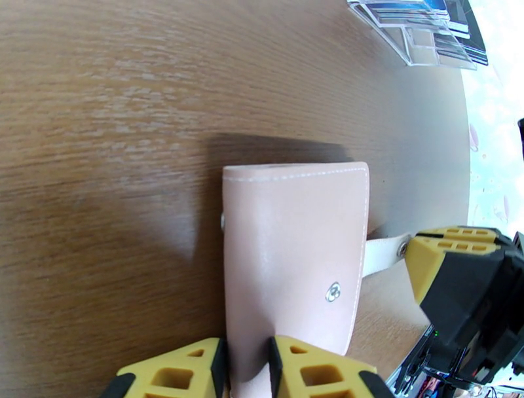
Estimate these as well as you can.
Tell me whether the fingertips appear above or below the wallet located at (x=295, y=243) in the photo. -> below
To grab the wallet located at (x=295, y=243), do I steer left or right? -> right
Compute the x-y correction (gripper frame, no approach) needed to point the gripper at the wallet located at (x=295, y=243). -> 0.012 m to the right; 0.036 m up
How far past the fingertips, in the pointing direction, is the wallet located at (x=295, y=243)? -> around 0.011 m
